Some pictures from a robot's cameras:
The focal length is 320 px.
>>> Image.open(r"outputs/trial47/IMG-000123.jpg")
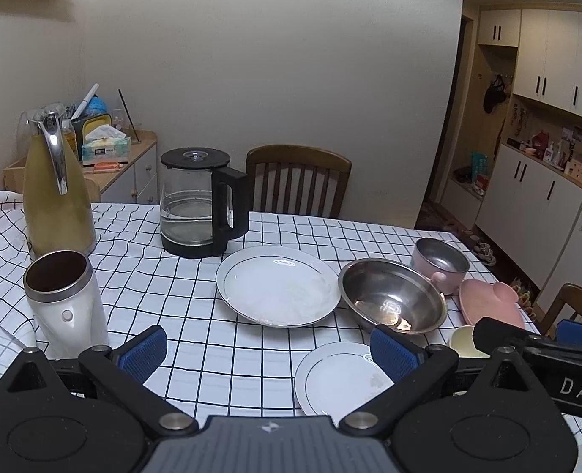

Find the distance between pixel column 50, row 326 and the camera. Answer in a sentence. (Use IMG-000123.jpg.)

The scene depth at pixel column 50, row 326 is 0.25 m.

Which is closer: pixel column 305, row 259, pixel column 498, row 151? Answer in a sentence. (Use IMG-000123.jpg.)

The nearer to the camera, of pixel column 305, row 259 and pixel column 498, row 151, is pixel column 305, row 259.

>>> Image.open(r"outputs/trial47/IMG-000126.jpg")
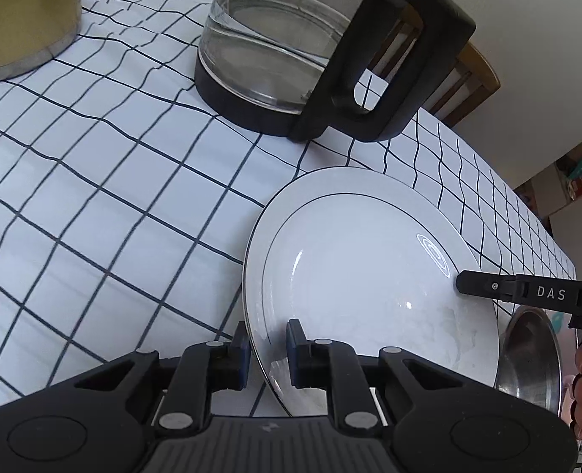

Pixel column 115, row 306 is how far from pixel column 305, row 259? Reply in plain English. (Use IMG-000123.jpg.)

Straight-line distance, pixel column 305, row 259 to pixel column 115, row 306: 0.34 m.

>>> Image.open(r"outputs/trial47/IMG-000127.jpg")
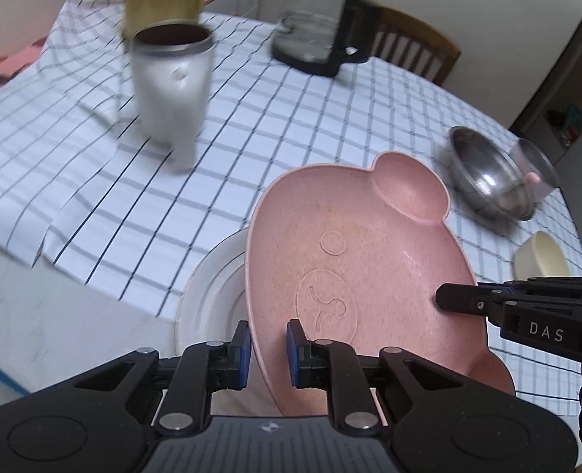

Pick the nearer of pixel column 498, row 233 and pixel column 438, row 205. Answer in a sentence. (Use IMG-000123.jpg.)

Looking at pixel column 498, row 233 and pixel column 438, row 205, what sits nearer the lens is pixel column 498, row 233.

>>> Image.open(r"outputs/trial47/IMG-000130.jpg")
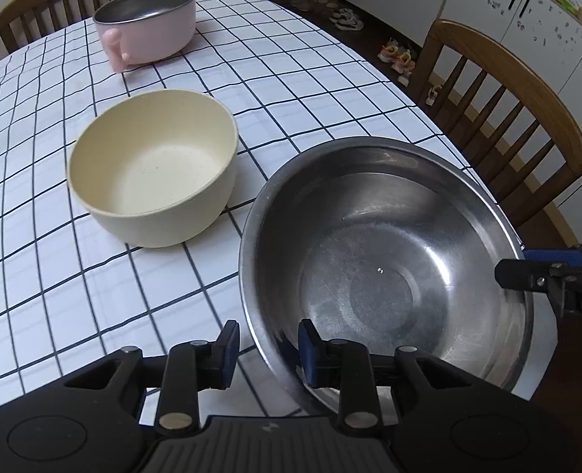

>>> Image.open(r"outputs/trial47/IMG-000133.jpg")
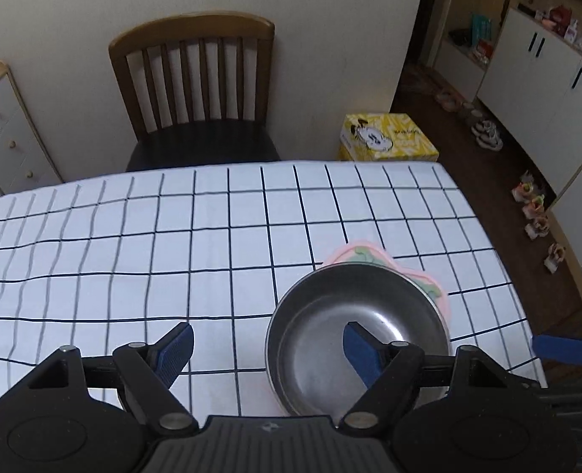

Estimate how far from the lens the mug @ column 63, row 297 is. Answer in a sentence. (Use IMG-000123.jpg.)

The mug @ column 63, row 297 appears at a camera distance of 0.26 m.

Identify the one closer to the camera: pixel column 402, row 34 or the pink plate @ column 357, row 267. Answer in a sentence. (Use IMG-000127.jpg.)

For pixel column 402, row 34 versus the pink plate @ column 357, row 267, closer to the camera is the pink plate @ column 357, row 267.

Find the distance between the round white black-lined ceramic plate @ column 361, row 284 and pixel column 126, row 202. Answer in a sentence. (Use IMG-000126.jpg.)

The 3D distance between the round white black-lined ceramic plate @ column 361, row 284 and pixel column 126, row 202 comes to 0.16 m.

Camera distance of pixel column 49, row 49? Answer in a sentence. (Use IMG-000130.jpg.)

Relative to the camera, pixel column 49, row 49 sits at a depth of 0.33 m.

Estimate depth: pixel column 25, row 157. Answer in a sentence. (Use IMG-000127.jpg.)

The range from the camera to pixel column 25, row 157 is 0.26 m.

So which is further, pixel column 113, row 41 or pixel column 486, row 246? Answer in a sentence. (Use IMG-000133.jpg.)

In terms of distance to the camera, between pixel column 113, row 41 and pixel column 486, row 246 the larger belongs to pixel column 113, row 41.

